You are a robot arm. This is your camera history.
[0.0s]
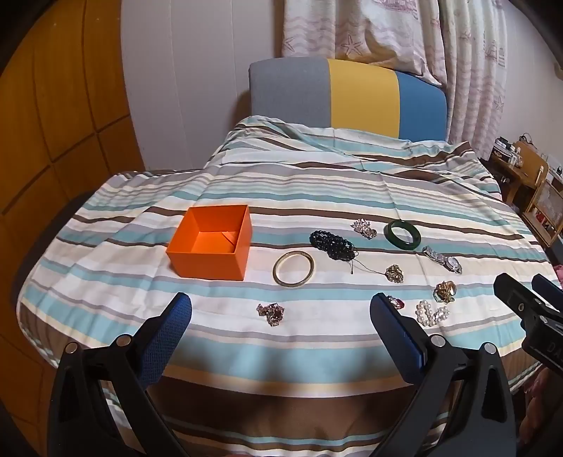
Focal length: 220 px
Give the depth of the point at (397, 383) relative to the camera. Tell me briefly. The camera is 0.174 m from the point at (397, 383).
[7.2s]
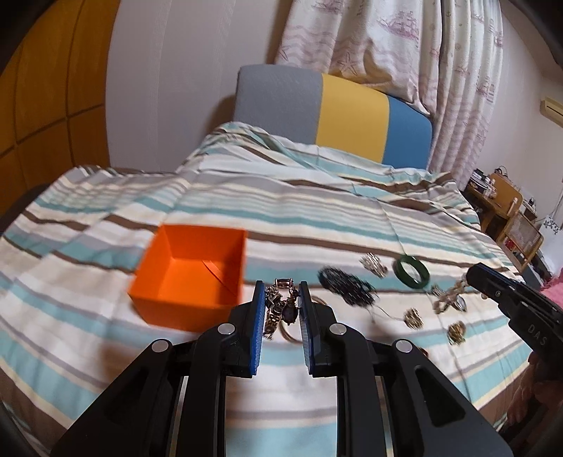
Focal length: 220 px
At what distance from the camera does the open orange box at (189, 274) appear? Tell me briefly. 0.238 m from the camera.
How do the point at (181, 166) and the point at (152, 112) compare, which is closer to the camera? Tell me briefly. The point at (181, 166) is in front.
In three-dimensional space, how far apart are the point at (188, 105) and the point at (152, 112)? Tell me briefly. It comes to 0.252 m.
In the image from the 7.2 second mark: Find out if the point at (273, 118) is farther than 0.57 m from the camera yep
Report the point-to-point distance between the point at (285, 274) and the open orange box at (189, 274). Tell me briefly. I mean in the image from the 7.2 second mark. They're about 0.117 m apart.
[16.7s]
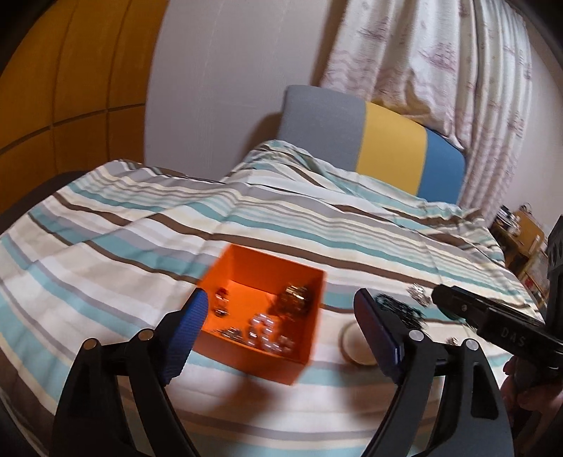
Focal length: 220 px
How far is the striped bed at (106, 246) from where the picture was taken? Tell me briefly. Depth: 0.227 m.
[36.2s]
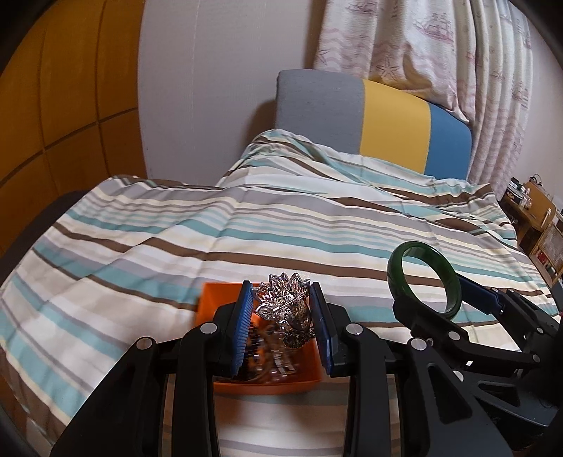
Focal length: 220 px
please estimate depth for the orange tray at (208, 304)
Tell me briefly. The orange tray at (208, 304) sits about 0.195 m away.
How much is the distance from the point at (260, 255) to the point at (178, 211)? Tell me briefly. Looks like 0.190 m.
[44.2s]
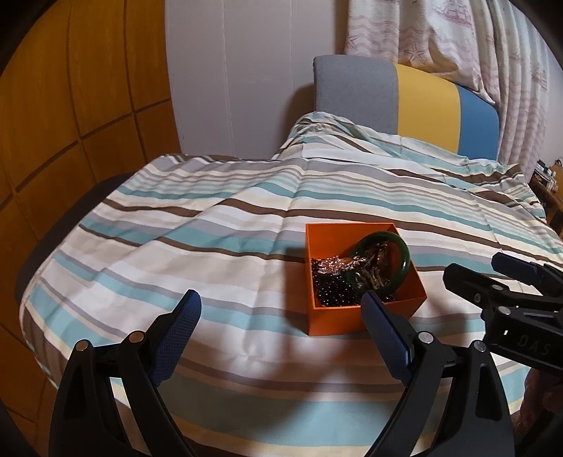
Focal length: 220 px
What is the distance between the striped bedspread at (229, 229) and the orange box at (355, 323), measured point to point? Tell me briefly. 0.208 m or so.
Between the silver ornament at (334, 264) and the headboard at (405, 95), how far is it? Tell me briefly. Approximately 0.954 m.
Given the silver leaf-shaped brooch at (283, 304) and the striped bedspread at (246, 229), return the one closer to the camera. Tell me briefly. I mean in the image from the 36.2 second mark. I'd say the silver leaf-shaped brooch.
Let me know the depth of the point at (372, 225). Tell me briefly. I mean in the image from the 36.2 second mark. Depth: 0.394 m.
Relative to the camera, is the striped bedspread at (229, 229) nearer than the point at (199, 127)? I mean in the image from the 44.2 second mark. yep
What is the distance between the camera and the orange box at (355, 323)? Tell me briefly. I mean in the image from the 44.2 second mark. The camera is 0.168 m from the orange box at (355, 323).
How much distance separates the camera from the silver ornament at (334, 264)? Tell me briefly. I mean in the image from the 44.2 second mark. Estimated at 0.221 m.
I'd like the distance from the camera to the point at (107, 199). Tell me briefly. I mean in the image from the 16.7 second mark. The point at (107, 199) sits about 0.325 m away.
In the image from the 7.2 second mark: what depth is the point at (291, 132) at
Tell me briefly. About 0.876 m.
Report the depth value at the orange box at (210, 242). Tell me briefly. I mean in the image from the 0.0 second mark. The orange box at (210, 242) sits about 0.343 m away.
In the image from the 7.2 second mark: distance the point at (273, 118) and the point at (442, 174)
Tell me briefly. Around 0.937 m, point to point.
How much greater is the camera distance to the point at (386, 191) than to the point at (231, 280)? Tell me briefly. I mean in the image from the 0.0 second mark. by 0.167 m
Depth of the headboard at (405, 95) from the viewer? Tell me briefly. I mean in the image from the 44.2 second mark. Its depth is about 0.703 m.
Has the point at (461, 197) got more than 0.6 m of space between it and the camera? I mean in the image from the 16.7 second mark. yep
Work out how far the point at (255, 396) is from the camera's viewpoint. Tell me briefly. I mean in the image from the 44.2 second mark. 0.143 m or so.
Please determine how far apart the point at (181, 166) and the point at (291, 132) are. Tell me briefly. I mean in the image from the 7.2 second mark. It's about 0.519 m.
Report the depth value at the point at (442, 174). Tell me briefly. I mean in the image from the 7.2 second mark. 0.920 m from the camera.
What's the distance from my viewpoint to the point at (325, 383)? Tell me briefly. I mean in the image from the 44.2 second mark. About 0.149 m.
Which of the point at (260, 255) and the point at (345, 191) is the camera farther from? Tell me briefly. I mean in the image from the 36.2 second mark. I think the point at (345, 191).
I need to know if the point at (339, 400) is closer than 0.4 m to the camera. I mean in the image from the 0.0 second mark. yep
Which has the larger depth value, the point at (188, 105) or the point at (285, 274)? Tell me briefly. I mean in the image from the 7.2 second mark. The point at (188, 105) is further.
